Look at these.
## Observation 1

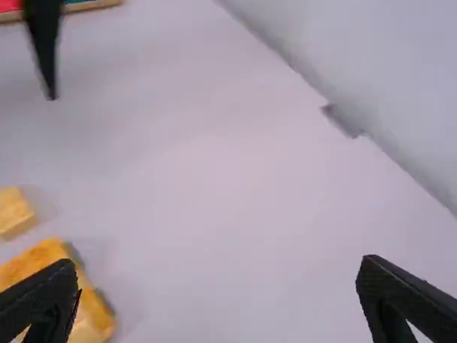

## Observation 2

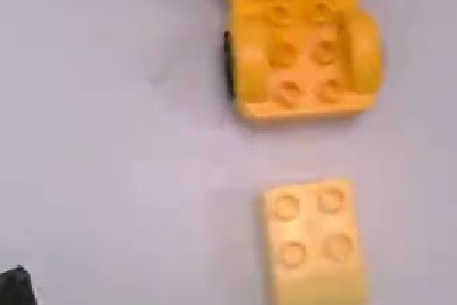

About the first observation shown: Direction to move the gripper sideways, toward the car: left.
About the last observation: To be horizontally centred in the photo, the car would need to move left.
